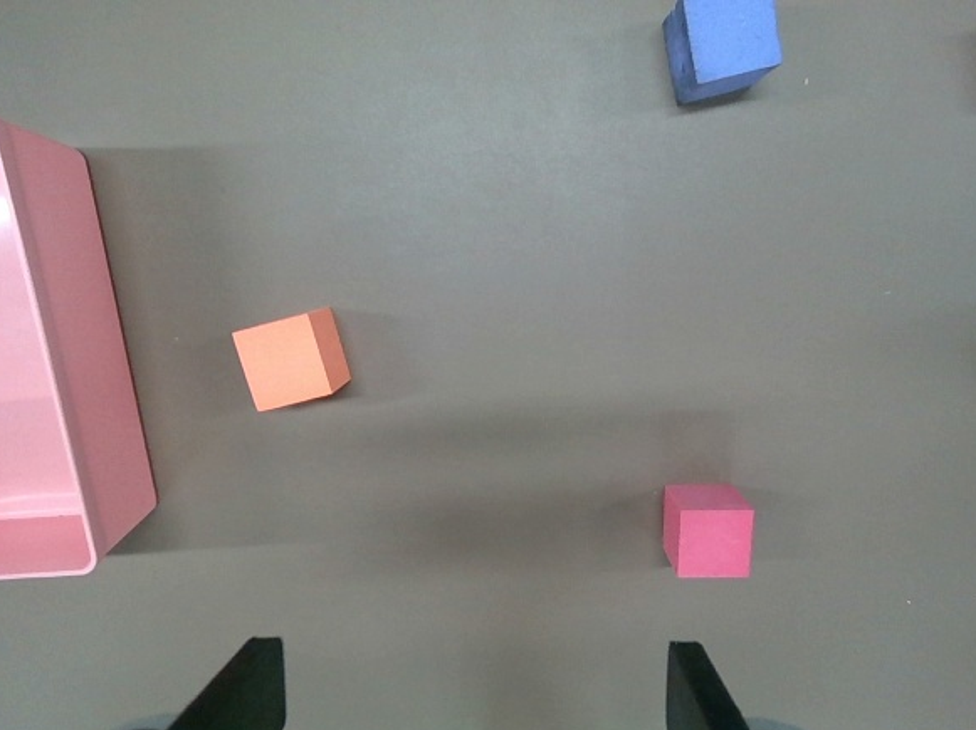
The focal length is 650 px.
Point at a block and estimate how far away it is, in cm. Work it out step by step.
Position in the image: (291, 356)
Edges: (244, 373), (342, 347)
Size in the image = sqrt((342 - 244)**2 + (373 - 347)**2) = 101 px
True size ~ 7.6 cm
Distance = focal length * true size / size in the image = 650 * 7.6 / 101 = 48.9 cm
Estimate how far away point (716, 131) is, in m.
0.502
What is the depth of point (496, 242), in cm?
52.0
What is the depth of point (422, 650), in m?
0.604
